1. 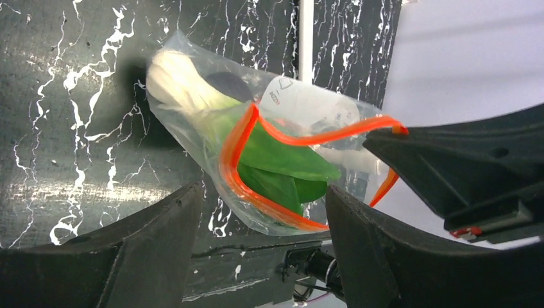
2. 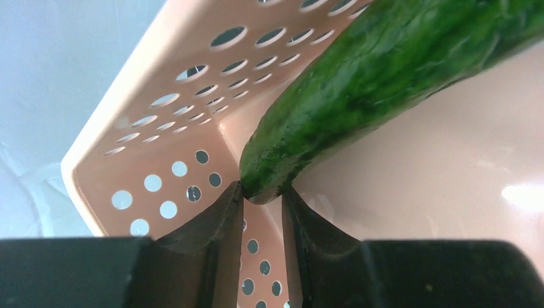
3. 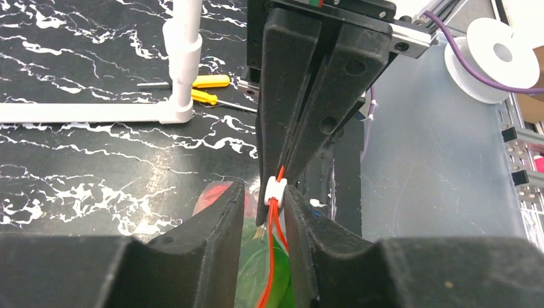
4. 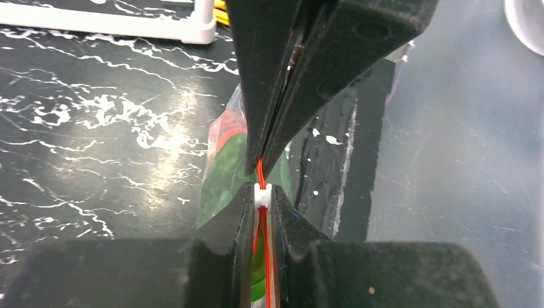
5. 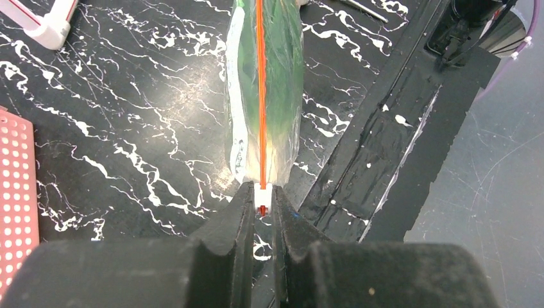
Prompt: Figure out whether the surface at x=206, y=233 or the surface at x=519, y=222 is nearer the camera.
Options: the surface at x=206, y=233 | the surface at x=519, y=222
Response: the surface at x=206, y=233

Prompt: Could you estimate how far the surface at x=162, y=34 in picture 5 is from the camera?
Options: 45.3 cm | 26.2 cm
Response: 45.3 cm

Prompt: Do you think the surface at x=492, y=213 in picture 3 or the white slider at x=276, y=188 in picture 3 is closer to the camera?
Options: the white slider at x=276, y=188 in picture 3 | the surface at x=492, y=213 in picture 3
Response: the white slider at x=276, y=188 in picture 3

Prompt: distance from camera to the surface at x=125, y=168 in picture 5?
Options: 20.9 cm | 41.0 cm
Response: 41.0 cm

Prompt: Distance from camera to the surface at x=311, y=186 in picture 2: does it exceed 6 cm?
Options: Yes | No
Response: Yes

